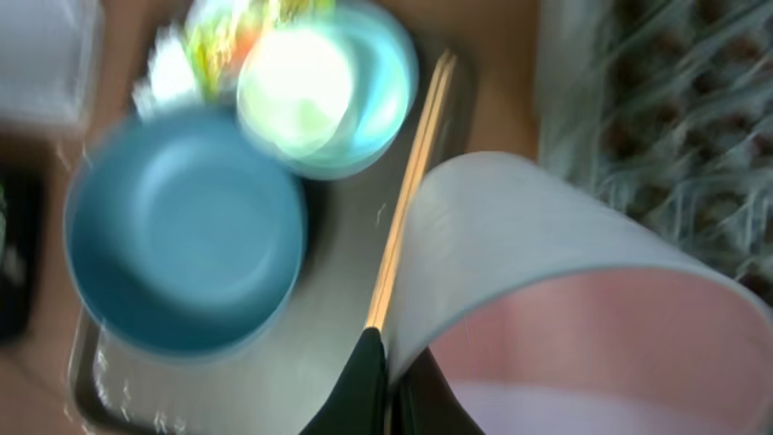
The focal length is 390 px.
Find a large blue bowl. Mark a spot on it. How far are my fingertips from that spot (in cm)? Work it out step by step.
Where the fingertips would meet: at (382, 359), depth ≈ 9.5 cm
Large blue bowl: at (186, 210), depth ≈ 35.2 cm
Ahead = object depth - fingertip depth = 35.2 - 9.5 = 25.7 cm
Right of the fingertips ≈ -17.7 cm
Down from the fingertips ≈ -3.9 cm
Total distance = √(ahead² + right² + down²) = √(25.7² + (-17.7)² + (-3.9)²) = 31.4 cm
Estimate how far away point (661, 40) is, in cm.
30.7
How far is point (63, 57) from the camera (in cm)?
36.6
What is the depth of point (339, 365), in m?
0.34
